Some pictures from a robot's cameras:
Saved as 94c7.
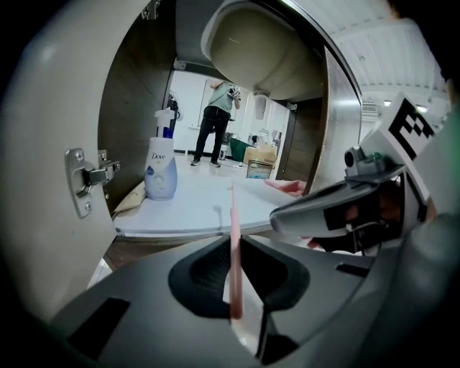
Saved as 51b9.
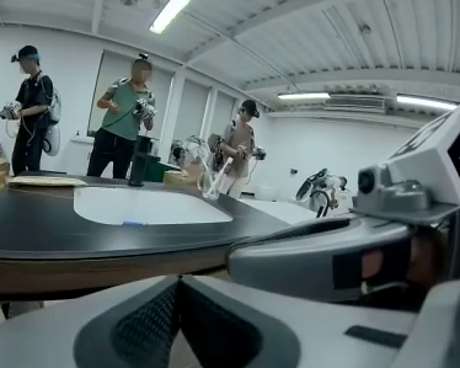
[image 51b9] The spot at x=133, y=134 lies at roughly 164.1 cm from the camera.
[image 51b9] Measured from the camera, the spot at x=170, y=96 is 374.2 cm away.
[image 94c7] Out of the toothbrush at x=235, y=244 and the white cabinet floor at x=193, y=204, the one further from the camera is the white cabinet floor.
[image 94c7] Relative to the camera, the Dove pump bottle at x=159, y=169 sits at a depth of 17.7 cm.
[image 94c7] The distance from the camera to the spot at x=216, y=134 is 177.5 cm.
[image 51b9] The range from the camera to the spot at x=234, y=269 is 11.2 cm.
